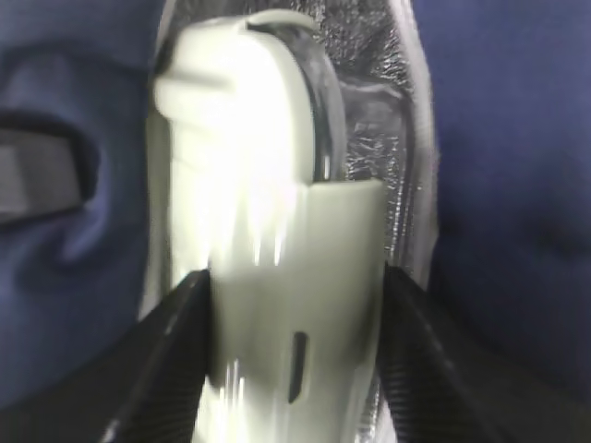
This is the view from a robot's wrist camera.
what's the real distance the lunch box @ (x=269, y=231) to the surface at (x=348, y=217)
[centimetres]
1.7
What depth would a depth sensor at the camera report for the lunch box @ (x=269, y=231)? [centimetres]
9.4
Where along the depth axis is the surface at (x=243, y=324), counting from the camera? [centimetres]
10.0
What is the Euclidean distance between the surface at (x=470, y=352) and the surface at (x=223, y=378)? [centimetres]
5.7
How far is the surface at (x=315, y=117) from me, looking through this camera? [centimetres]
9.0
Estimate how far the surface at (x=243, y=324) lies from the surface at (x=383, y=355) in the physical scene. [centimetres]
3.7
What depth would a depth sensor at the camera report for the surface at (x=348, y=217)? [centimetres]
9.2
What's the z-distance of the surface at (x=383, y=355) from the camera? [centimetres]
11.2
